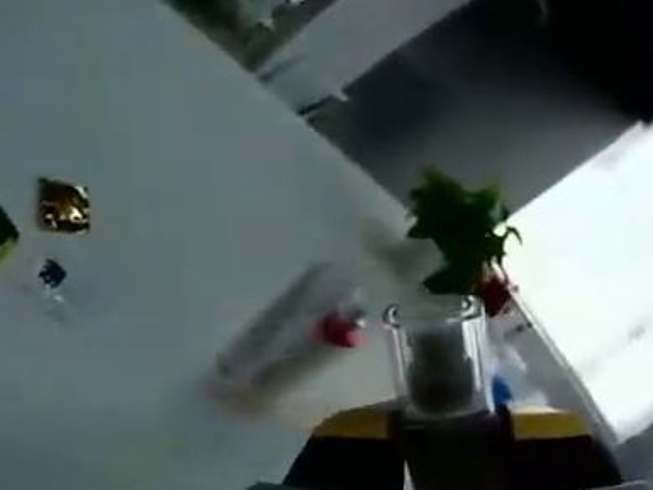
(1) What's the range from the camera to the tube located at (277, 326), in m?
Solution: 0.278
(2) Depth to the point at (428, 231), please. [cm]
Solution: 96.7
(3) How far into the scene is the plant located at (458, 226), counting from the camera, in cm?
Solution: 97.4
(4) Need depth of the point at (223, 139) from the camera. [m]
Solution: 0.658
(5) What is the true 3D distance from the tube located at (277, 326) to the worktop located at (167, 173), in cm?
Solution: 31.1
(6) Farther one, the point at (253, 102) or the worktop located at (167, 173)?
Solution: point at (253, 102)
